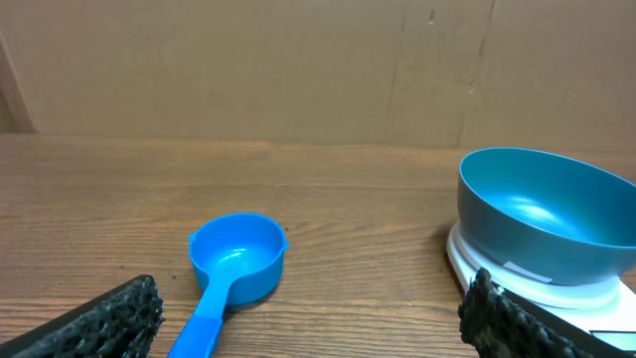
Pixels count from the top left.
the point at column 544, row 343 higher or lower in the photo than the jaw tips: Lower
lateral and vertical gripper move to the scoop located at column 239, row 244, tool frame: Left 8 cm, down 14 cm
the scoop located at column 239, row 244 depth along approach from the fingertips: 20 cm
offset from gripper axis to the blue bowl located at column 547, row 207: Right 26 cm, down 12 cm
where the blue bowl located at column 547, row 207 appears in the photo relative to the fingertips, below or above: Above
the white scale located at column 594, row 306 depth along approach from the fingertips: 13 cm
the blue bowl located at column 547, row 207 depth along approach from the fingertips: 24 cm
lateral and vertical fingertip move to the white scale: Right 24 cm, down 14 cm
